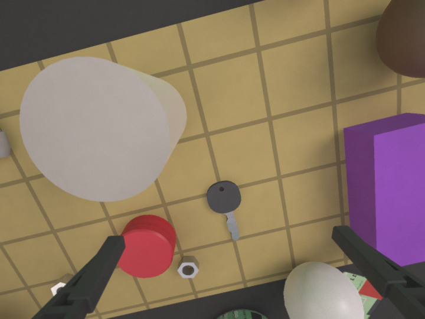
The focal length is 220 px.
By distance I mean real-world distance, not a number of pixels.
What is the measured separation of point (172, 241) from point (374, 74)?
19.1 centimetres

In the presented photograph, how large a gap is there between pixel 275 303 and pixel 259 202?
0.368ft

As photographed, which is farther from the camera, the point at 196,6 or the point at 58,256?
the point at 58,256

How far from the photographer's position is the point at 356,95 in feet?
0.513

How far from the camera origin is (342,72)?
152 mm

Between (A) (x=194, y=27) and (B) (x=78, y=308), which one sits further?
(A) (x=194, y=27)

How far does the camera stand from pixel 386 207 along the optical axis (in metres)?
0.149

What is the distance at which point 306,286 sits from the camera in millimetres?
162

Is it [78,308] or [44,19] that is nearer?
[78,308]

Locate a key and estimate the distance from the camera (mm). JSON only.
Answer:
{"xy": [225, 202], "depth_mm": 174}

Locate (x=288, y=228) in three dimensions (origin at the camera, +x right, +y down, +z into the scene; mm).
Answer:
(65, 60, 187)

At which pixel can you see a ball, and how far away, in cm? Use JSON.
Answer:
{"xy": [321, 294], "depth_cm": 15.4}

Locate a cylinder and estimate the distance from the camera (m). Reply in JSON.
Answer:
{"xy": [147, 246], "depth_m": 0.160}

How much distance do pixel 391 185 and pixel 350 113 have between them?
0.185 ft

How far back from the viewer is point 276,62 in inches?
5.83

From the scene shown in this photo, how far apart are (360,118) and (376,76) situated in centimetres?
3.0

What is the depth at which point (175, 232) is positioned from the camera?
0.602 feet

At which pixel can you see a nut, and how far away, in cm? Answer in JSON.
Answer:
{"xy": [188, 270], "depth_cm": 19.1}

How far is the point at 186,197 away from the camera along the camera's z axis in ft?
0.573

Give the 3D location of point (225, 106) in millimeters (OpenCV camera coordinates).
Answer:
(10, -38, 155)

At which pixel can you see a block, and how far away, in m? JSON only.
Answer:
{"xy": [388, 185], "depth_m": 0.144}

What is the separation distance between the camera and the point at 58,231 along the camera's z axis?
0.179 metres
